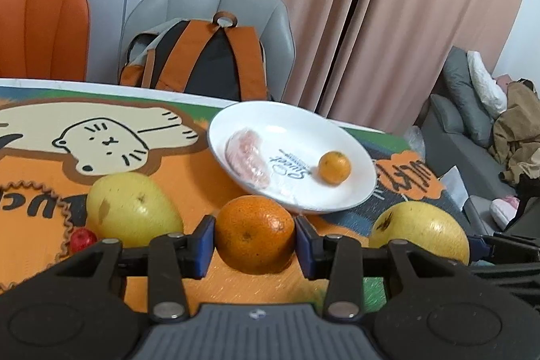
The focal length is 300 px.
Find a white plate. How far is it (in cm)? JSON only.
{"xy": [295, 136], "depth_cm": 40.7}
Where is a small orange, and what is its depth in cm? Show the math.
Position in the image: (253, 227)
Edges: (254, 195), (254, 274)
Size in the image = 274 − 195 = 79 px
Physical size ≈ 3.8 cm
Depth = focal length × physical size / size in the image = 300 × 3.8 / 79 = 14.4 cm
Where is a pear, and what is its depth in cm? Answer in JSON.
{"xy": [126, 207], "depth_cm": 19.3}
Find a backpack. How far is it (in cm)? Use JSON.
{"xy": [215, 59], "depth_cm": 66.9}
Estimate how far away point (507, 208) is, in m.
0.816
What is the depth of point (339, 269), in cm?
8.0
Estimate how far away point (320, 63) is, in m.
1.538
